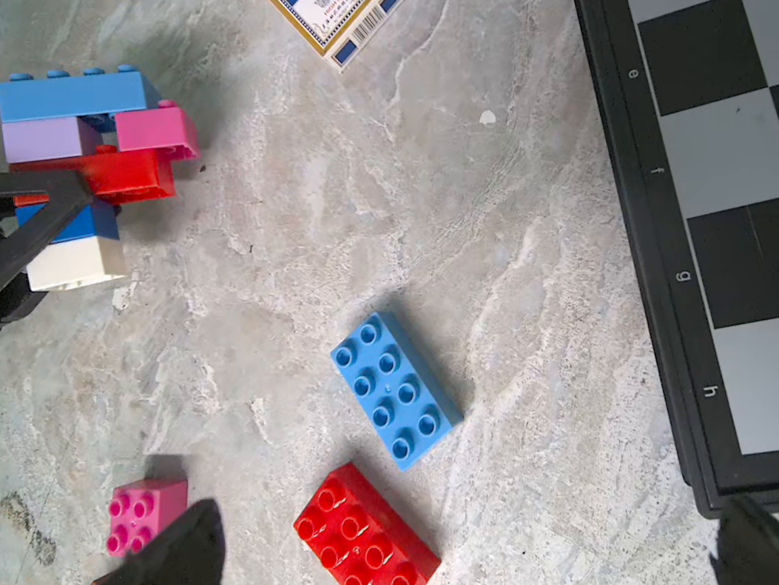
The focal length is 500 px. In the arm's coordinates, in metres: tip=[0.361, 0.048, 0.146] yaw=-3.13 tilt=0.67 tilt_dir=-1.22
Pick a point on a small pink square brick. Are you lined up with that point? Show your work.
Small pink square brick: pixel (146, 129)
Spot straight below the gripper: (545, 407)
Error right in the image: about -0.201 m
Error up in the image: about 0.128 m
Image right, in the arm's axes = (cos(yaw), sin(yaw)) = (cos(-3.13), sin(-3.13)) = (-1.000, -0.012)
Image up, in the arm's axes = (-sin(yaw), cos(yaw)) = (0.012, -1.000)
Move = error right * image right + error up * image up = -0.201 * (-1.000, -0.012) + 0.128 * (0.012, -1.000) = (0.203, -0.126) m
New position = tip + move = (0.361, 0.048) + (0.203, -0.126) = (0.564, -0.078) m
Distance to move = sqrt(0.203^2 + (-0.126)^2) = 0.239 m
Lined up (within 0.02 m)? 0.239 >= 0.02, so no
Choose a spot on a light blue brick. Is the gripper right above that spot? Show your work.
Light blue brick: pixel (407, 406)
Spot straight below the gripper: (545, 407)
Error right in the image: about -0.061 m
Error up in the image: about 0.000 m
Image right, in the arm's axes = (cos(yaw), sin(yaw)) = (cos(-3.13), sin(-3.13)) = (-1.000, -0.012)
Image up, in the arm's axes = (-sin(yaw), cos(yaw)) = (0.012, -1.000)
Move = error right * image right + error up * image up = -0.061 * (-1.000, -0.012) + 0.000 * (0.012, -1.000) = (0.061, 0.001) m
New position = tip + move = (0.361, 0.048) + (0.061, 0.001) = (0.422, 0.049) m
Distance to move = sqrt(0.061^2 + 0.001^2) = 0.061 m
Lined up (within 0.02 m)? 0.061 >= 0.02, so no
